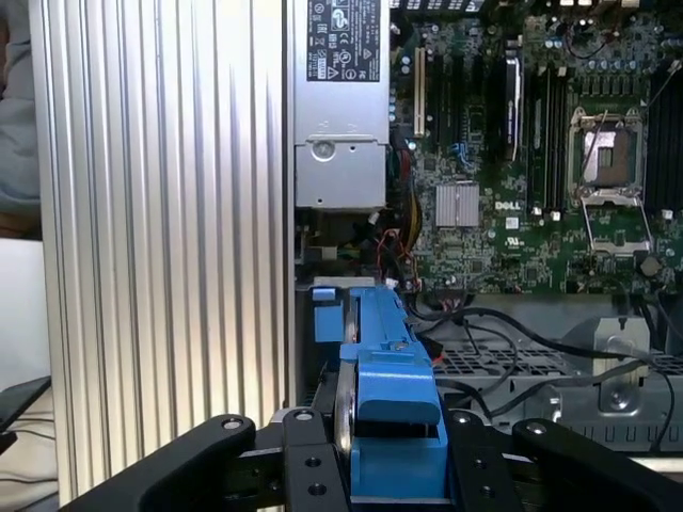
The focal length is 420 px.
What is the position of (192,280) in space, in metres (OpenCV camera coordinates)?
(-0.168, 0.020, 0.479)

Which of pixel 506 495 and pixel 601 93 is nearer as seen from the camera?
pixel 506 495

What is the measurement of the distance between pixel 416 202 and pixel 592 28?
27.0 centimetres

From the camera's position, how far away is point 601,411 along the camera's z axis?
37.1 cm

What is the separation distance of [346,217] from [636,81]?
33.5 cm

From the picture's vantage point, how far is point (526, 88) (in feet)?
1.42

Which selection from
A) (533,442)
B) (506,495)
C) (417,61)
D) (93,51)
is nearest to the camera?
(506,495)

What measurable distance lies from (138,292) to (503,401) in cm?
40.1

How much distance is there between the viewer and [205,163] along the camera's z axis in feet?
1.54

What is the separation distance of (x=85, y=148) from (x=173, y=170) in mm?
103

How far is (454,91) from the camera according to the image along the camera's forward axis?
43.7cm

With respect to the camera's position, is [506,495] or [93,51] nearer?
[506,495]

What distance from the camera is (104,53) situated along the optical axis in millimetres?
460

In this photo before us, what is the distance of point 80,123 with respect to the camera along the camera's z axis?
0.47m

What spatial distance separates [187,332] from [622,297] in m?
0.49

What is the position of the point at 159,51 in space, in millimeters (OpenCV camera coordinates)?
(-198, -230, 458)

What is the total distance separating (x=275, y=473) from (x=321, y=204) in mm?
218

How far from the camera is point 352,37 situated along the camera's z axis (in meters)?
0.29

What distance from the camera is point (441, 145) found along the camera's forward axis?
0.44 metres

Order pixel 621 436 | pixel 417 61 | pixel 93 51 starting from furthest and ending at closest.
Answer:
pixel 93 51, pixel 417 61, pixel 621 436

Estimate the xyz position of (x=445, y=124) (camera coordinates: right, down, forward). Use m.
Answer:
(0.109, -0.144, 0.440)

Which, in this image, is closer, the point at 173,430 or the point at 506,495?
the point at 506,495

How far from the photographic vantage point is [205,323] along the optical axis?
486mm
